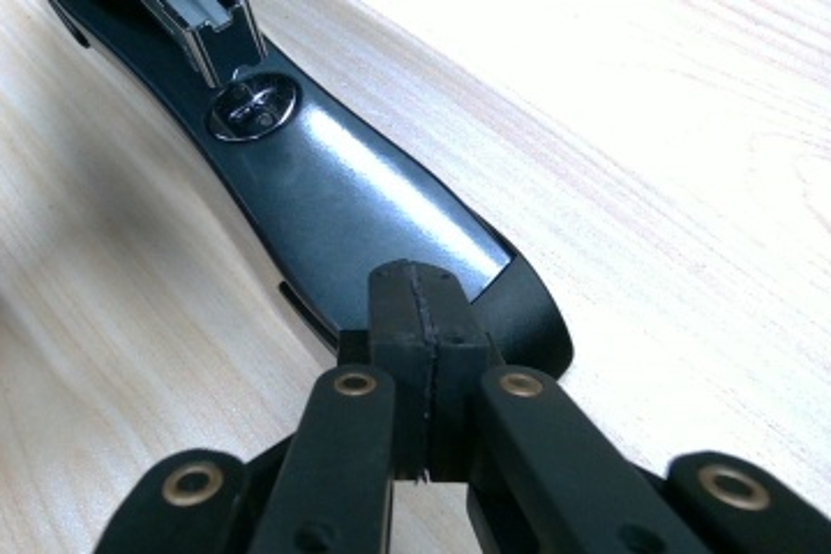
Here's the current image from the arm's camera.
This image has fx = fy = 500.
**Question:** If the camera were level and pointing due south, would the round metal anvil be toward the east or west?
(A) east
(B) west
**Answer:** A

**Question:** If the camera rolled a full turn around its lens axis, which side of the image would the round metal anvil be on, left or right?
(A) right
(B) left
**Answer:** B

